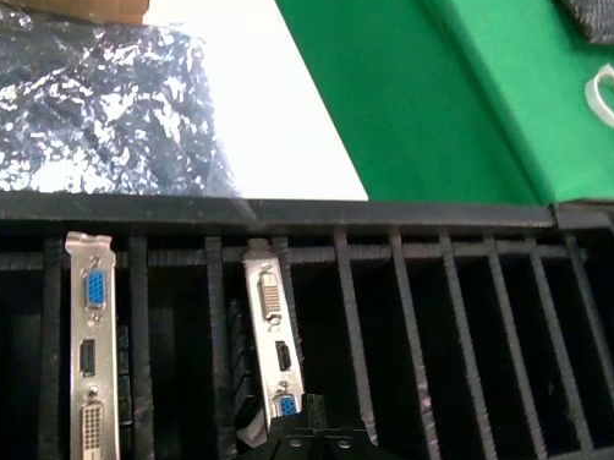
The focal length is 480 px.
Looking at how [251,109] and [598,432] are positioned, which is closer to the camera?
[598,432]

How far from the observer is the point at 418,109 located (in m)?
0.739

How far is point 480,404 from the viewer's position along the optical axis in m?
0.265

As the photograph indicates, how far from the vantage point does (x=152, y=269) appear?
23.5 cm

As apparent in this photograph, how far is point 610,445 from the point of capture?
0.301 meters

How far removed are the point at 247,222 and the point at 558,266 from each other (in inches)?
8.78

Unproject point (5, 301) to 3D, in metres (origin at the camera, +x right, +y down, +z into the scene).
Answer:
(-0.157, 0.037, 0.241)

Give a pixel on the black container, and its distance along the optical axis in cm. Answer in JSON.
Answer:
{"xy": [262, 212], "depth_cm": 24.6}

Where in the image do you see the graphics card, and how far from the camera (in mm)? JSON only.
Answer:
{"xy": [269, 333], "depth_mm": 232}

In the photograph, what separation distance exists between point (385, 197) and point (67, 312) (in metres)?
0.698

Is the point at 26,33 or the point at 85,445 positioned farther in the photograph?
the point at 26,33

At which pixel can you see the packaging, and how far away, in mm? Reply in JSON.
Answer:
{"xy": [42, 105], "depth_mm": 300}

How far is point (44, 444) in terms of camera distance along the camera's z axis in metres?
0.182

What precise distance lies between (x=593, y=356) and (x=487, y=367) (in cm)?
7.4

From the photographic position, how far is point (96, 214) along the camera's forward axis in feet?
0.701

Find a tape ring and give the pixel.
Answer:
(612, 98)

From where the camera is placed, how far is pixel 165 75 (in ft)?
1.179

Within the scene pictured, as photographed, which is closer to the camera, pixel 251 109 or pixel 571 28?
pixel 251 109

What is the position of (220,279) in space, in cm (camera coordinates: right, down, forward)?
(-4.4, 2.5, 24.2)

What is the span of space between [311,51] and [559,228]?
68.6cm

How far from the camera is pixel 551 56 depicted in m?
0.694
